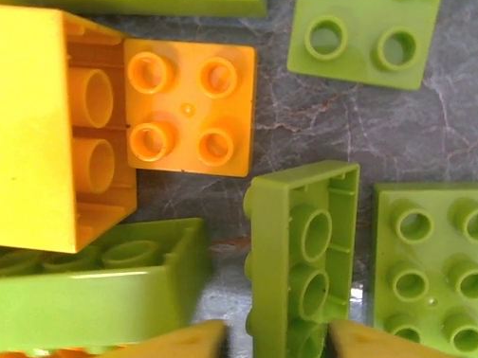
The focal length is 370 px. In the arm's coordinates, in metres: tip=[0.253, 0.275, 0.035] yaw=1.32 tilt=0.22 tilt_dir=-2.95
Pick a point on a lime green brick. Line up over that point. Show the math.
Lime green brick: pixel (301, 266)
Where the gripper would land: (277, 335)
Gap right in the picture ≈ 0.006 m
Gap up in the picture ≈ 0.021 m
Picture right, in the arm's axes = (cos(yaw), sin(yaw)) = (cos(1.32), sin(1.32)) = (0.248, 0.969)
Picture up, in the arm's axes = (-sin(yaw), cos(yaw)) = (-0.969, 0.248)
Move = gap right * picture right + gap up * picture up = 0.006 * (0.248, 0.969) + 0.021 * (-0.969, 0.248) = (-0.019, 0.011) m
Goal = tip + move = (0.253, 0.275) + (-0.019, 0.011) = (0.234, 0.286) m
Length of the move = sqrt((-0.019)^2 + 0.011^2) = 0.022 m
Lined up before moving (within 0.02 m)? 0.022 >= 0.02, so no
